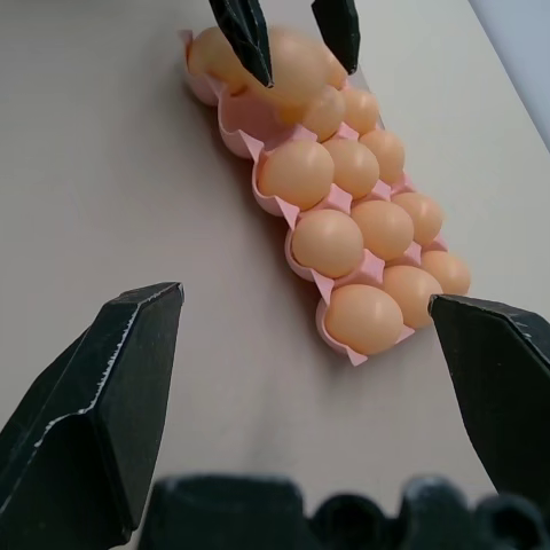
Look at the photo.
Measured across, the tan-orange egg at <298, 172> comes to 4.0 cm.
